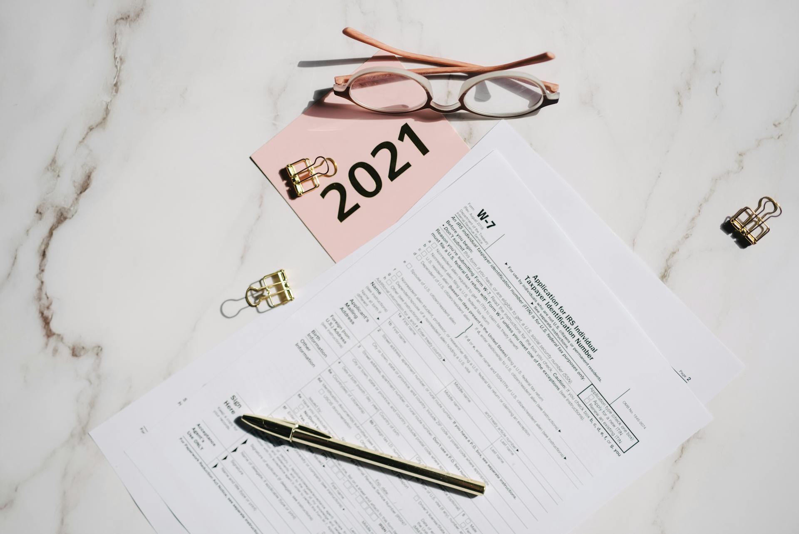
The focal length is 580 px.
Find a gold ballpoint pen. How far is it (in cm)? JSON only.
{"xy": [361, 452], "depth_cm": 33.7}
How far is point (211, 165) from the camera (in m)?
0.346
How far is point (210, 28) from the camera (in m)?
0.348
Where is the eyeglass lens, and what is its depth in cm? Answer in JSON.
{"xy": [388, 92], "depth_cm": 34.8}
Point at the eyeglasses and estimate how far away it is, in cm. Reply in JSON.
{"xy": [470, 95], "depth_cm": 35.1}
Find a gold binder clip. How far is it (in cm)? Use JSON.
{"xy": [309, 173], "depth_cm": 34.1}
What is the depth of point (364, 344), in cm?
34.5
